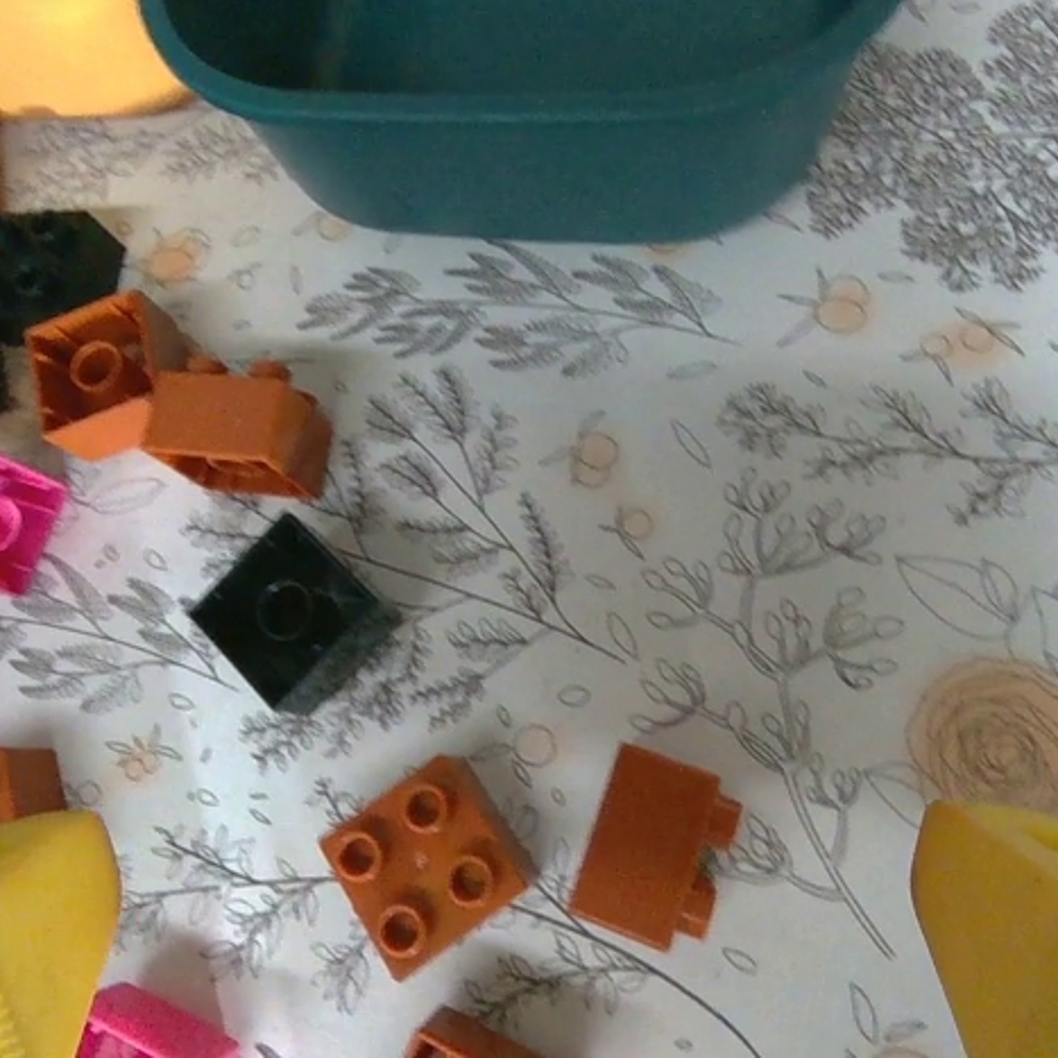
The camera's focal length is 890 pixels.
Query: How wide must the gripper open to fit around the brown brick at column 429, row 859 (meters)?
Result: 0.034 metres
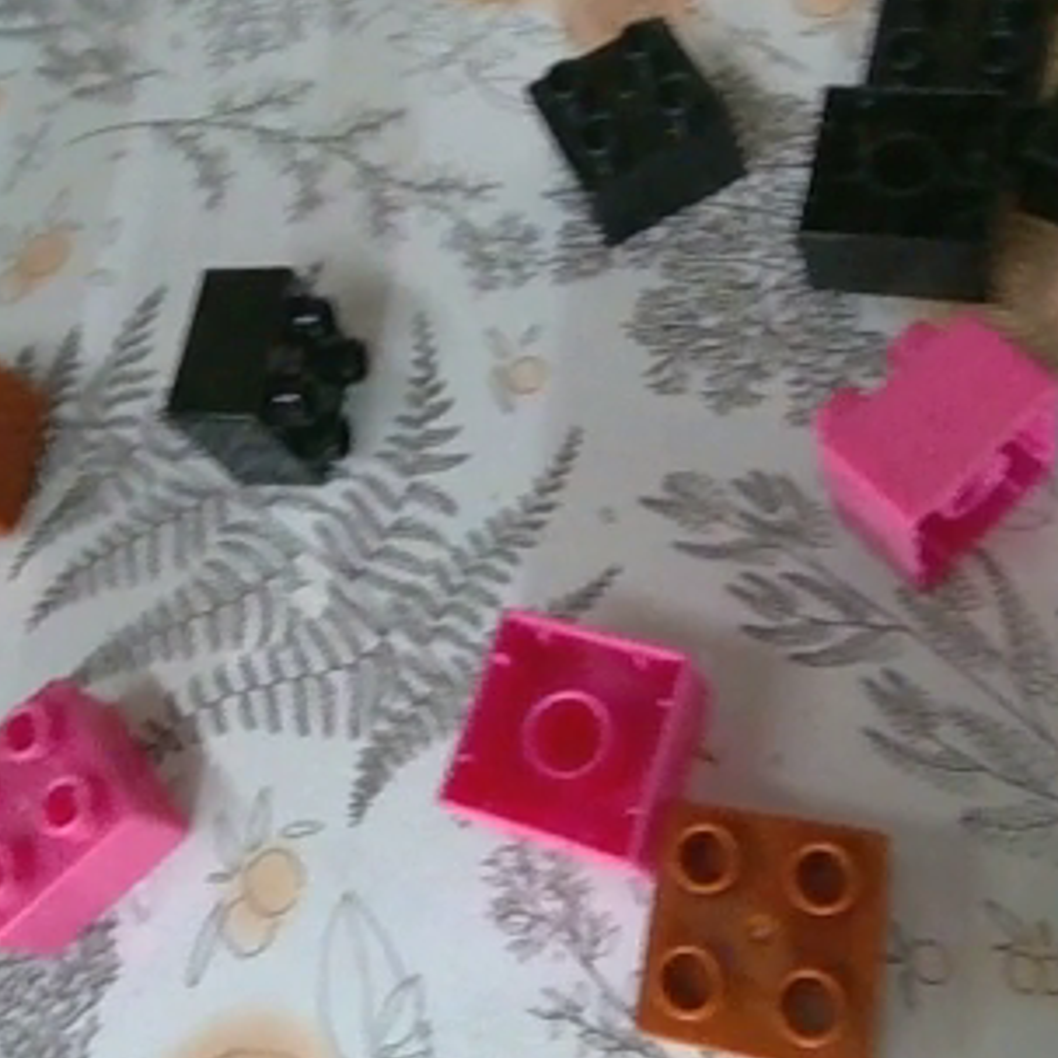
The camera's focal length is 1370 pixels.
Query: How wide must the gripper open to fit around the pink lego at column 574, row 735 (meters)?
Result: 0.034 metres
